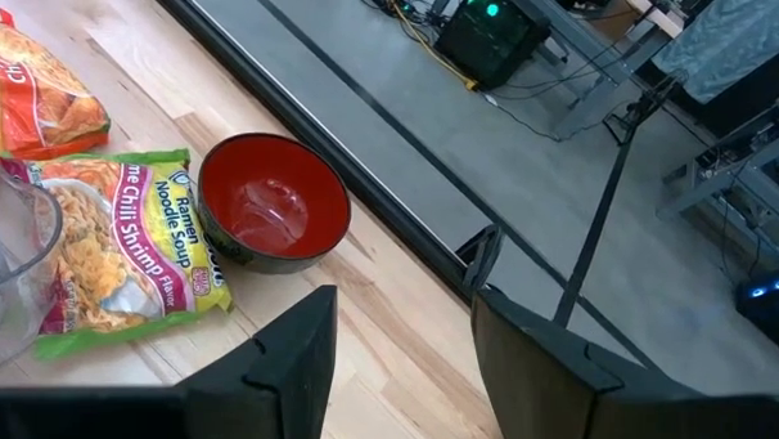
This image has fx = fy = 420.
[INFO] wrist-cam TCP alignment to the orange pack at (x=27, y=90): 25.2 centimetres left, 4.7 centimetres up.
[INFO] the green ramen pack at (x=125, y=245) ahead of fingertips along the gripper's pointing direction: 15.3 centimetres.
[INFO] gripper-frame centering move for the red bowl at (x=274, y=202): 8.6 centimetres left, 3.9 centimetres down.
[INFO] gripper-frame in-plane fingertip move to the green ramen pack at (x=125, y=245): 16.7 centimetres left, 4.6 centimetres down.
